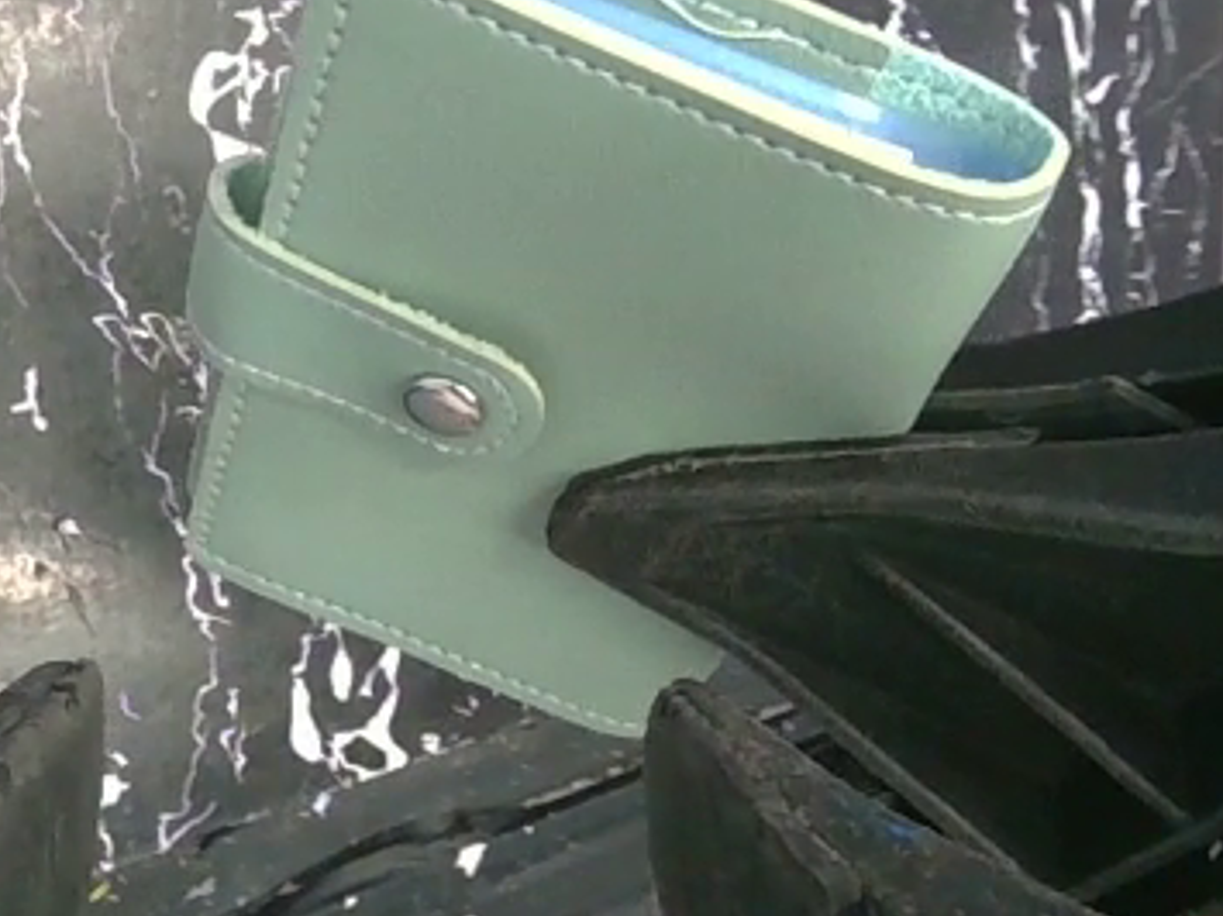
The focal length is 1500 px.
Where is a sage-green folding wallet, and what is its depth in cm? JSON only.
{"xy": [573, 259], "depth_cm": 15.9}
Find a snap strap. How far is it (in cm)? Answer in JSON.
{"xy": [311, 335], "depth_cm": 17.4}
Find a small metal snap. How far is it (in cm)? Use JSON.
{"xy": [442, 404], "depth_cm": 17.6}
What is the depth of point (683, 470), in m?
0.177
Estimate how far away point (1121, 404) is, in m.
0.164
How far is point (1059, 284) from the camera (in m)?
0.634
